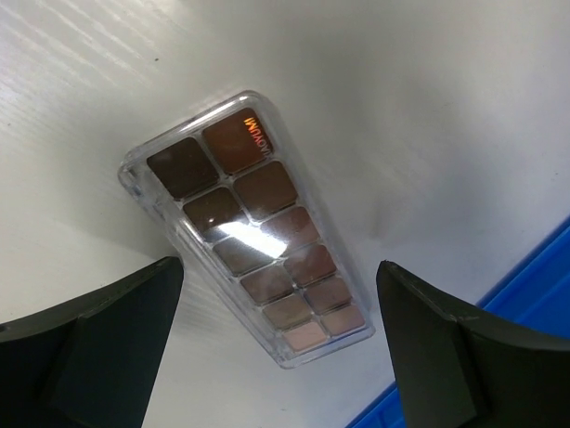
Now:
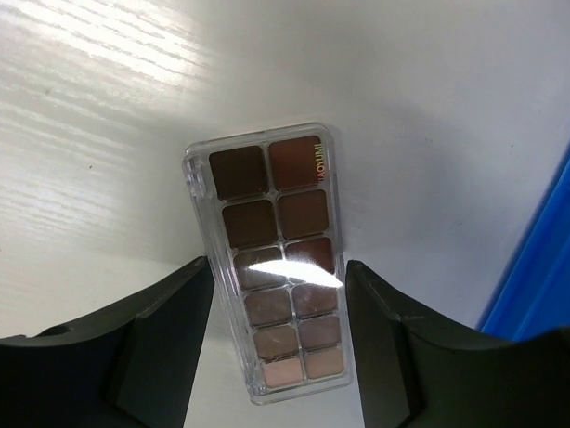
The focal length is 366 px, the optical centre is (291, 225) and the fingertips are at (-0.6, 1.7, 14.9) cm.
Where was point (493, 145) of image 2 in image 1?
[541, 166]
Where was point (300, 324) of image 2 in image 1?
[304, 292]
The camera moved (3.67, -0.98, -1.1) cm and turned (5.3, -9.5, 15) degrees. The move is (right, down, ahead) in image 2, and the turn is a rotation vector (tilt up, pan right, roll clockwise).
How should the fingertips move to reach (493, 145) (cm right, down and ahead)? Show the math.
In image 1: (541, 166)
Lens distortion: small
With the camera's turn undone = (541, 166) rotated by (-5.3, 9.5, -15) degrees = (611, 116)
Shift in x = 611 - 493 = 118 px
Pixels from centre = 611 - 291 = 320 px
Depth = (focal length × move right - pixels from centre × move ahead) / shift = (366 × 3.67 - 320 × (-1.1)) / 118 = (1343.22 - (-352)) / 118 = 1695.22 / 118 = 14.4 cm
Right of the camera = (x - centre x) × depth / focal length = (493 - 291) × 14.4 / 366 = 7.9 cm
Down from the camera = (y - centre y) × depth / focal length = (145 - 225) × 14.4 / 366 = -3.1 cm
Offset = (right, down, depth) - fingertips = (7.9, -3.1, 14.4) - (-0.6, 1.7, 14.9) = (8.5, -4.8, -0.5) cm
Would the fingertips close on that exact spot? no
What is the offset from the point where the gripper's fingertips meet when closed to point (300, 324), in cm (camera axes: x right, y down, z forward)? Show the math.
In image 1: (304, 292)
Lens distortion: small
With the camera's turn undone = (304, 292) rotated by (-5.3, 9.5, -15) degrees = (388, 315)
Shift in x = 388 - 300 = 88 px
Pixels from centre = 388 - 291 = 97 px
Depth = (focal length × move right - pixels from centre × move ahead) / shift = (366 × 3.67 - 97 × (-1.1)) / 88 = (1343.22 - (-106.7)) / 88 = 1449.92 / 88 = 16.5 cm
Right of the camera = (x - centre x) × depth / focal length = (300 - 291) × 16.5 / 366 = 0.4 cm
Down from the camera = (y - centre y) × depth / focal length = (324 - 225) × 16.5 / 366 = 4.5 cm
Offset = (right, down, depth) - fingertips = (0.4, 4.5, 16.5) - (-0.6, 1.7, 14.9) = (1.0, 2.8, 1.6) cm
Would the fingertips close on that exact spot? no
